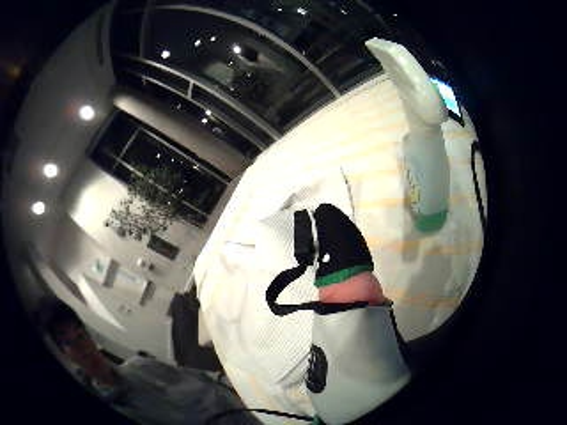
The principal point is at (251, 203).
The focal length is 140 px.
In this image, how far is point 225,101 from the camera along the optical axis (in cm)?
188.4

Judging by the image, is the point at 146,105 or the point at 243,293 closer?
the point at 243,293

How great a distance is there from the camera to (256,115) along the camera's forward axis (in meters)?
2.081

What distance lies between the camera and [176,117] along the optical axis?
2107mm

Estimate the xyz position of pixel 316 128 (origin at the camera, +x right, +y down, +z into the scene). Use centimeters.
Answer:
(28.3, -32.8, 51.8)

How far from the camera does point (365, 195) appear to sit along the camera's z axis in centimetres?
18.9

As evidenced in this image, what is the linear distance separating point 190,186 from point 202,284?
314.2 centimetres

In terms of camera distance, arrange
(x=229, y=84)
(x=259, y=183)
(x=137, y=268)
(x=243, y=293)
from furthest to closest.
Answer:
(x=137, y=268), (x=229, y=84), (x=259, y=183), (x=243, y=293)

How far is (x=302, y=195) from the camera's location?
0.313 metres

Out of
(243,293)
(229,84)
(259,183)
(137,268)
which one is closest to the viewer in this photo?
(243,293)

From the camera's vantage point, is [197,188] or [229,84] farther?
[197,188]

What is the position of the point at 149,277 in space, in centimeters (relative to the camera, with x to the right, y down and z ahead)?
(-232.4, 170.3, 241.2)

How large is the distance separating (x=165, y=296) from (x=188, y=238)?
1.706 meters

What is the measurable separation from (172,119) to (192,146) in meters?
0.656

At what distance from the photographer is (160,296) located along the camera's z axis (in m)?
2.550

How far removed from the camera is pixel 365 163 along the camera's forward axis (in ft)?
0.719

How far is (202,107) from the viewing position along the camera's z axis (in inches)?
81.91

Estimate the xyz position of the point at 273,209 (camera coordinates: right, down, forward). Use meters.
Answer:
(0.074, 0.023, 0.450)

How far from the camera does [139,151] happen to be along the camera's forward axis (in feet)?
8.734

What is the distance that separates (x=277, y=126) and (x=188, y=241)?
3049 millimetres

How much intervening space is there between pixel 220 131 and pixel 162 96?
1633 millimetres

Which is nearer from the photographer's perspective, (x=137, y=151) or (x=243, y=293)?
(x=243, y=293)

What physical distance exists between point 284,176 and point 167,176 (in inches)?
84.02
